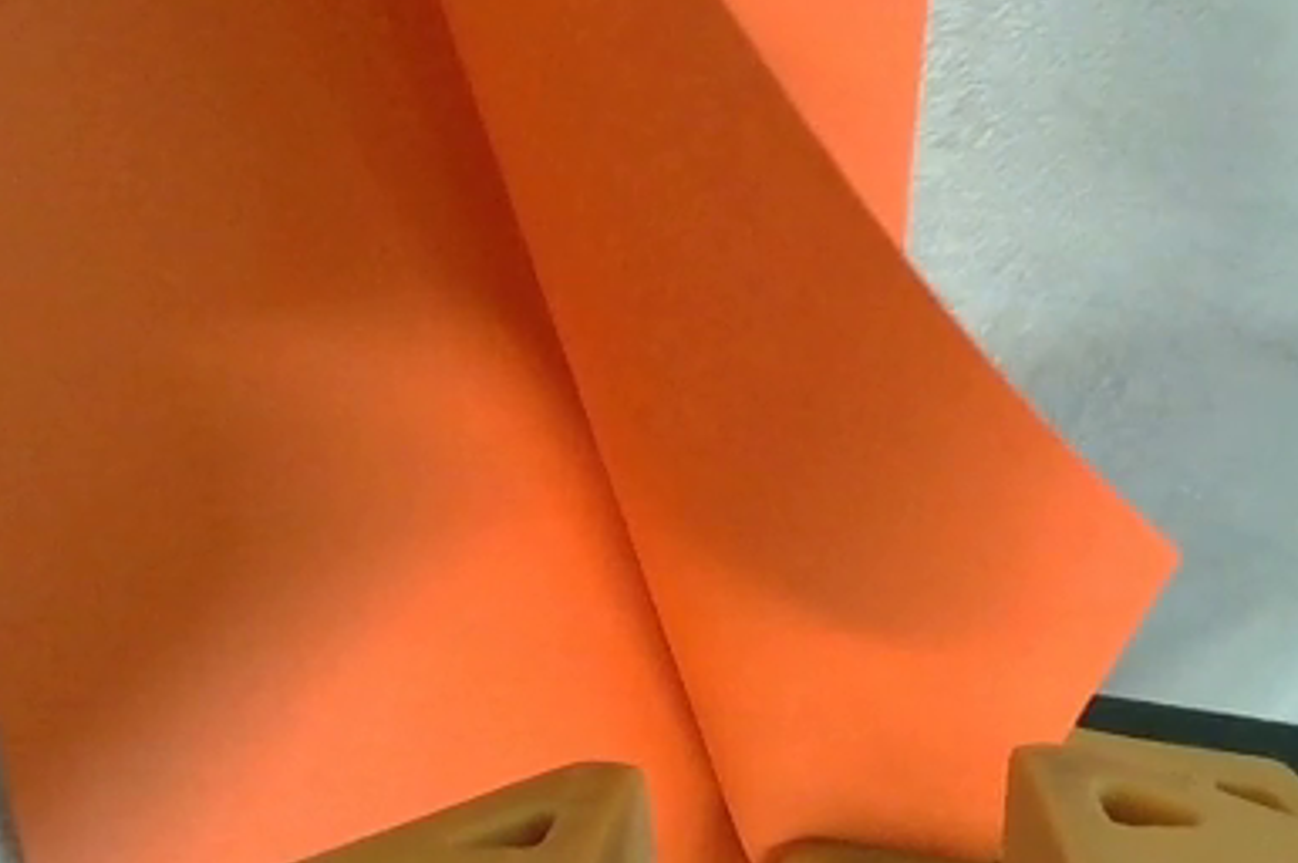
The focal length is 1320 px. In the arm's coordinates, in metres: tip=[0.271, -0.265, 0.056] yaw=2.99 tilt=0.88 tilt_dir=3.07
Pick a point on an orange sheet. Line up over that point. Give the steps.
Orange sheet: at (342, 530)
Going straight down, the gripper lands at: (471, 600)
Error right in the picture ≈ -0.011 m
Error up in the picture ≈ 0.012 m
Picture right, in the arm's axes = (cos(yaw), sin(yaw)) = (cos(2.99), sin(2.99)) = (-0.989, 0.151)
Picture up, in the arm's axes = (-sin(yaw), cos(yaw)) = (-0.151, -0.989)
Move = error right × picture right + error up × picture up = -0.011 × (-0.989, 0.151) + 0.012 × (-0.151, -0.989) = (0.009, -0.014) m
Target = tip + move = (0.271, -0.265) + (0.009, -0.014) = (0.280, -0.279) m
Length of the move = √(0.009² + (-0.014)²) = 0.017 m
Lined up already (within 0.02 m)? 0.017 < 0.02, so yes
